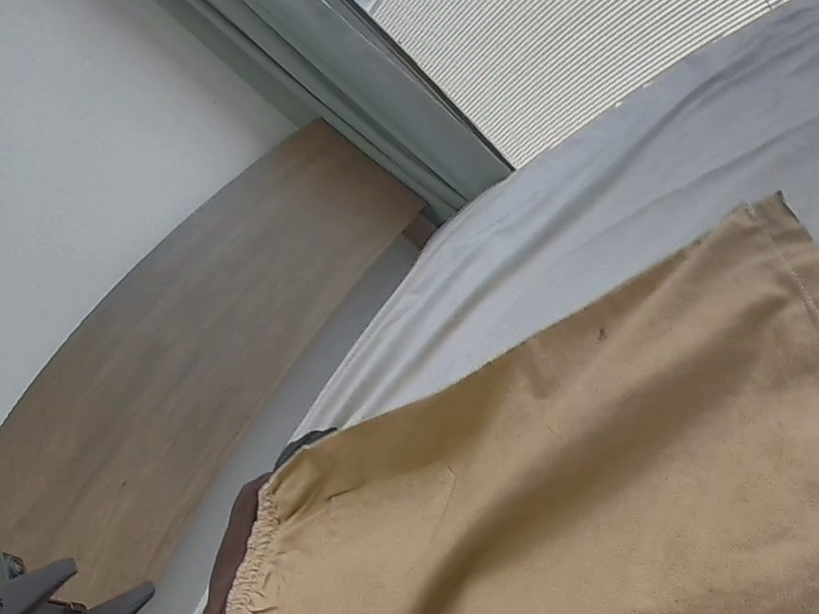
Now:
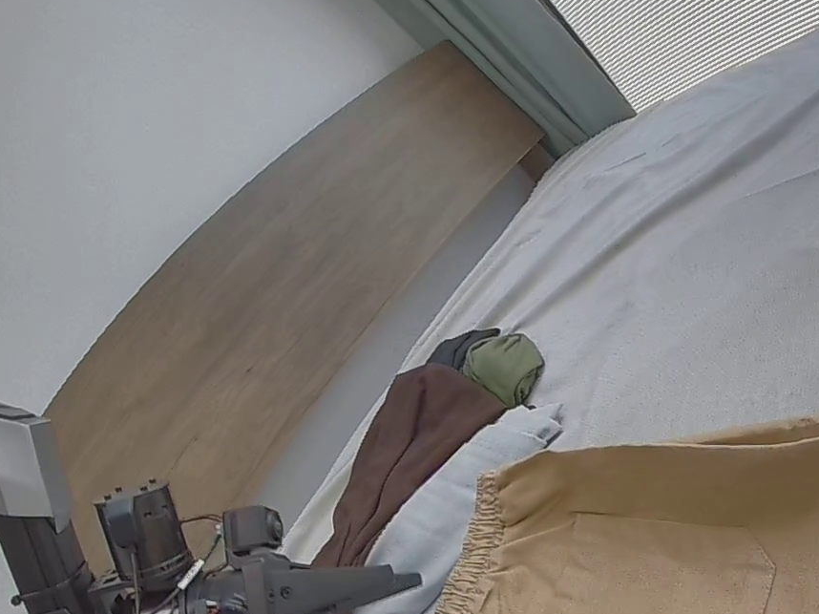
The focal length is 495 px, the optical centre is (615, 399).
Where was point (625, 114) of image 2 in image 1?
[504, 174]
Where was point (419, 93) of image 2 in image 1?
[291, 175]
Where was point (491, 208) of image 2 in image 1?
[372, 287]
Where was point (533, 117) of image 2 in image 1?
[412, 188]
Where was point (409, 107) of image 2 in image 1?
[281, 191]
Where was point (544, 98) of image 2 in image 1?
[422, 169]
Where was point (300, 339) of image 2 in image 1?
[174, 446]
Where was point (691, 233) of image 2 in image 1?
[512, 304]
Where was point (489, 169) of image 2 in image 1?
[366, 247]
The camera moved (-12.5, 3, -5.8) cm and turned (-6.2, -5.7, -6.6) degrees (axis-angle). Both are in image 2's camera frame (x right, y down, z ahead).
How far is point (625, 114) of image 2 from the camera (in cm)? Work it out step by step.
Same point in image 1: (504, 174)
Lens distortion: too large to triangulate
Depth ~ 118.8 cm
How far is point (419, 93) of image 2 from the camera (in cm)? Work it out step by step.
Same point in image 1: (291, 175)
Lens distortion: too large to triangulate
Depth ~ 106.6 cm
